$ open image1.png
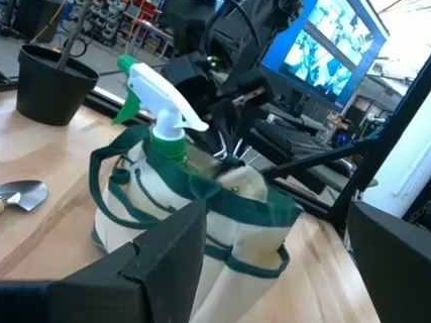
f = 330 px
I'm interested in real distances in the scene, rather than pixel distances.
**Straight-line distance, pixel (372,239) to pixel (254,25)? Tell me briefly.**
roughly 46.8 cm

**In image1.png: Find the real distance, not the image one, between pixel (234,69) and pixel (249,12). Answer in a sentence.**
It comes to 11.6 cm.

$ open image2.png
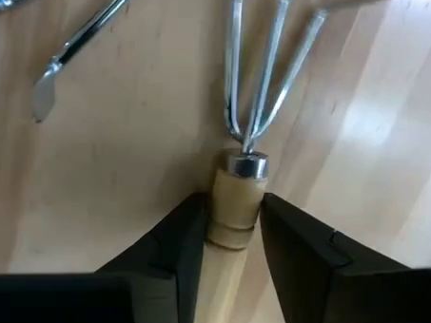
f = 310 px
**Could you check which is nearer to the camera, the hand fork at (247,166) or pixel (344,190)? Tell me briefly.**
The hand fork at (247,166).

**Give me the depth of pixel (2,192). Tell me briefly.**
Looks like 7.9 cm.

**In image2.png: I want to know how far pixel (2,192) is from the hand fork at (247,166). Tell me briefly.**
Estimated: 6.6 cm.

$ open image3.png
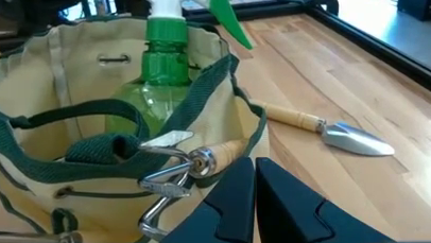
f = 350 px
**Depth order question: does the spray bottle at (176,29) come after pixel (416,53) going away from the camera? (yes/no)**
No.

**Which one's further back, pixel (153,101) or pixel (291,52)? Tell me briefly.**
Farther: pixel (291,52)

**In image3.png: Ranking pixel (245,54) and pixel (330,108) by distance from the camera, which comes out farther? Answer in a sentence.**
I'd go with pixel (245,54).

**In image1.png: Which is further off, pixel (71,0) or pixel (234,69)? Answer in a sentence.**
Pixel (71,0) is further.

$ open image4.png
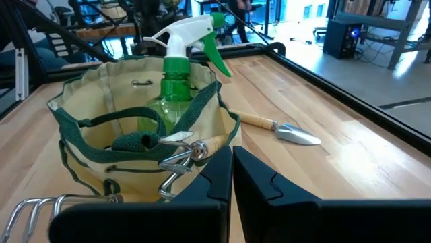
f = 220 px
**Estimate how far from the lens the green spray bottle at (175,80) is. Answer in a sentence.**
I'd estimate 25.4 cm.

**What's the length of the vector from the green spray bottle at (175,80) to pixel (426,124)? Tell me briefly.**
About 237.4 cm apart.

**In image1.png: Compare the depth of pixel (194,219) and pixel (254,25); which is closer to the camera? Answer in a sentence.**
Pixel (194,219) is closer to the camera.

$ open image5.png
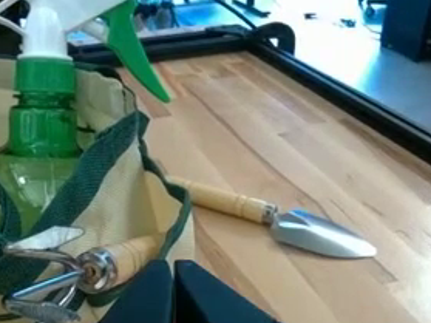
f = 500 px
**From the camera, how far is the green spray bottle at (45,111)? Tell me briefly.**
24.5 cm from the camera.

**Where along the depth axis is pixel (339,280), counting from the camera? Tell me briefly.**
Around 34.7 cm.

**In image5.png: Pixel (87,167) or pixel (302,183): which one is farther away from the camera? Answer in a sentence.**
My answer is pixel (302,183).

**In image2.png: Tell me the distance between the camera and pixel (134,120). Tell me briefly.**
About 8.5 cm.

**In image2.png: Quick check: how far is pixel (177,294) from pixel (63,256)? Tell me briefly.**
Around 4.8 cm, point to point.

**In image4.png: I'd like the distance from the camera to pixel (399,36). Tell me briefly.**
261.5 cm from the camera.

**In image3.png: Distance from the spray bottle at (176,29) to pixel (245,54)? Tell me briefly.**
Roughly 36.3 cm.

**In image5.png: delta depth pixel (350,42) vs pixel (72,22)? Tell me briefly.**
Just about 365.3 cm.

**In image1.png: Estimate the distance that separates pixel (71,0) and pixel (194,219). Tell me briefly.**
Roughly 432.2 cm in a straight line.

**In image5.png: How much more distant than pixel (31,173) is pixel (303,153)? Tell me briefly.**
Around 27.5 cm deeper.

